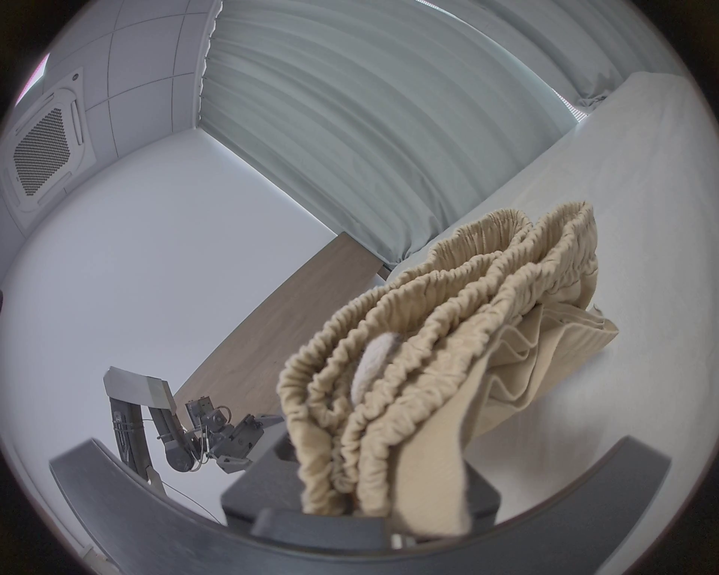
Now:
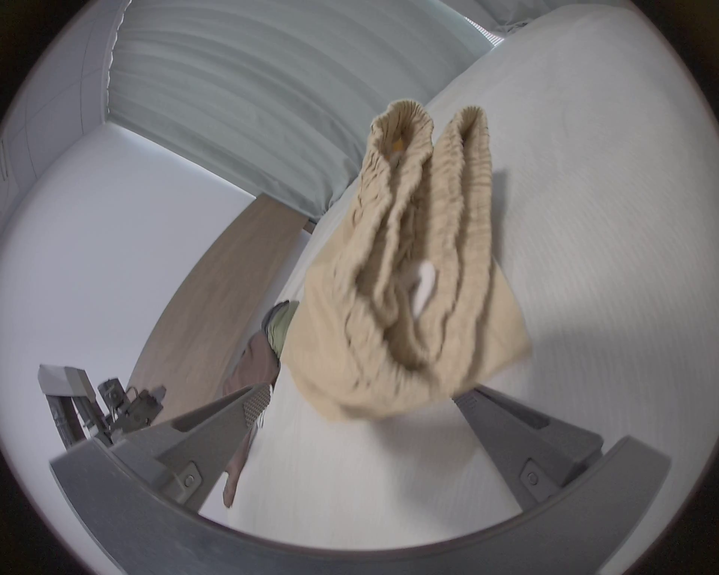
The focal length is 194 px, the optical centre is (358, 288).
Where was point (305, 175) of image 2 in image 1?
[388, 224]
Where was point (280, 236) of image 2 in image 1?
[356, 277]
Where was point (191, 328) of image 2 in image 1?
[263, 348]
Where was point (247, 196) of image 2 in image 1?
[328, 232]
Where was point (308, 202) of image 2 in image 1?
[385, 248]
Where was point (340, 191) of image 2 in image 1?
[420, 245]
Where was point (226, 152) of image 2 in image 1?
[316, 188]
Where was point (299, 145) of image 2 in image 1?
[388, 195]
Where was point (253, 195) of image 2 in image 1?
[334, 233]
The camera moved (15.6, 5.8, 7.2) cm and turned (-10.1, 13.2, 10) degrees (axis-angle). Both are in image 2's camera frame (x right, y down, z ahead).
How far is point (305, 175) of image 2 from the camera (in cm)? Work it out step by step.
Match in image 1: (388, 224)
Lens distortion: too large to triangulate
Estimated depth ≈ 108.2 cm
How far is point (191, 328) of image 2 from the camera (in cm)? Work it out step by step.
Match in image 1: (263, 348)
Lens distortion: too large to triangulate
Estimated depth ≈ 70.6 cm
